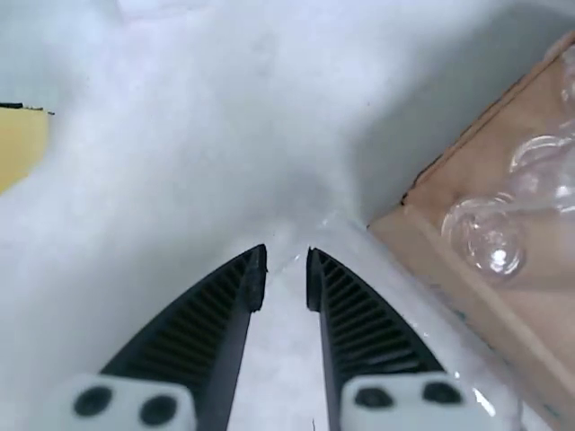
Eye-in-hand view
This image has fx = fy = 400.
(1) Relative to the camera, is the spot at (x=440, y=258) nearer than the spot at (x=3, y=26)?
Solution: yes
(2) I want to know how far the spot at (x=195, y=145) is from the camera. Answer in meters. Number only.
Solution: 0.186
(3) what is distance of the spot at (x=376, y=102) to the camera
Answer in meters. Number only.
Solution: 0.192
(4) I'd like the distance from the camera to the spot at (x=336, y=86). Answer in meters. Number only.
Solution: 0.193
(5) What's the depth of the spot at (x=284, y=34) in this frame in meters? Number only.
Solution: 0.198
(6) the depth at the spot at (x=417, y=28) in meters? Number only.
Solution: 0.201
